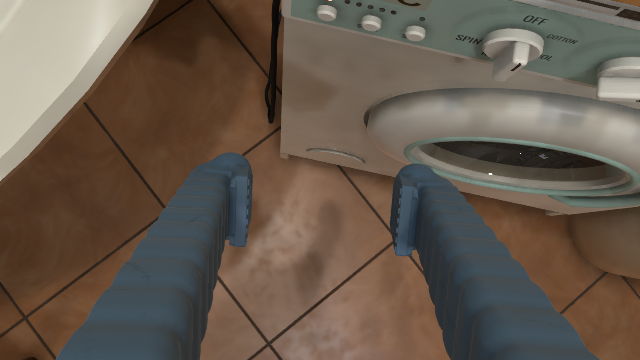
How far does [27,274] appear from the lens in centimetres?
104.9

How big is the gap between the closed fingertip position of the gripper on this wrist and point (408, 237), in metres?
0.057

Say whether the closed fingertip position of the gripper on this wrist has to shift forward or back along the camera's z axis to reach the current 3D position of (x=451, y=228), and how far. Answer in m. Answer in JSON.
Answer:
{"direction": "back", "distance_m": 0.102}

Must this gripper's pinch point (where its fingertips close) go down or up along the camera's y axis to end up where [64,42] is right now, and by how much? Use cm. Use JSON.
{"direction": "up", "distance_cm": 8.0}

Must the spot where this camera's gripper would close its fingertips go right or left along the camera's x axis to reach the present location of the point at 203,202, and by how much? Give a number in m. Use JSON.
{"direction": "left", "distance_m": 0.049}

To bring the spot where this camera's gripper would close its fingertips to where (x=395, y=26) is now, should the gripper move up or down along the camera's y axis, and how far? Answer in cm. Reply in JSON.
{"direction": "up", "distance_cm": 12.2}

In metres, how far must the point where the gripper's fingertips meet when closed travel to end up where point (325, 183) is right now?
0.818

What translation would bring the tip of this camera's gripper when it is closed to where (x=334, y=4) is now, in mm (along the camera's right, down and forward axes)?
(9, -133, 60)

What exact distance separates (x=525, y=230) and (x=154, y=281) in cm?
112.2

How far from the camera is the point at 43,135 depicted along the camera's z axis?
0.850 ft

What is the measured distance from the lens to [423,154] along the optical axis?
0.723 meters

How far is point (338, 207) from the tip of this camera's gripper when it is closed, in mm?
816

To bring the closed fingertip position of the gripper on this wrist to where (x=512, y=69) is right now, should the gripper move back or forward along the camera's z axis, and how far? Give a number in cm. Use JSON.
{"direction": "forward", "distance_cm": 4.4}

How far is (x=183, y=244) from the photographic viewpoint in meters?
0.163

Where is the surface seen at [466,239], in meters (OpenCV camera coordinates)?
(0.052, 0.021, 0.188)

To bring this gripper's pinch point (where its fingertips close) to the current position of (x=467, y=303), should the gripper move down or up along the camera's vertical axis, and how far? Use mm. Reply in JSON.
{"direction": "down", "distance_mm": 21}

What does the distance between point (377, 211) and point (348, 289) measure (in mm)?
174

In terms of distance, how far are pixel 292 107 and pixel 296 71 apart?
0.468ft

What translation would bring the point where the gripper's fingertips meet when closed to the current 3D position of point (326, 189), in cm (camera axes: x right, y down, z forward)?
(1.3, 0.8, 81.6)

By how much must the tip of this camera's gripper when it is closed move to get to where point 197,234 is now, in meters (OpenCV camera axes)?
(-0.042, 0.006, -0.126)
